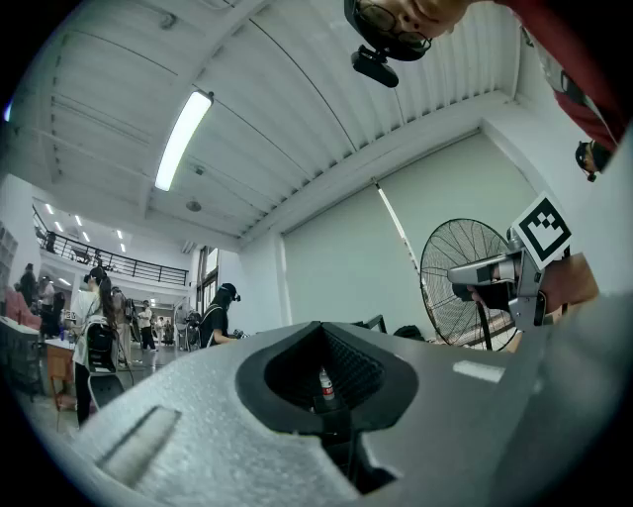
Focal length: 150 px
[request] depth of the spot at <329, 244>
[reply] about 2.01 meters
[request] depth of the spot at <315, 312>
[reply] about 1.87 meters
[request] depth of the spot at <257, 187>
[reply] about 1.94 meters
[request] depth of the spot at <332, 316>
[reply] about 1.72 meters
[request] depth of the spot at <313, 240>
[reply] about 2.19 meters
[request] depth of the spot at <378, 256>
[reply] about 1.61 meters
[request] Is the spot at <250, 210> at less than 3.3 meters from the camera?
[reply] yes
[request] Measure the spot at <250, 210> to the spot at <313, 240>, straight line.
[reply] about 1.17 meters
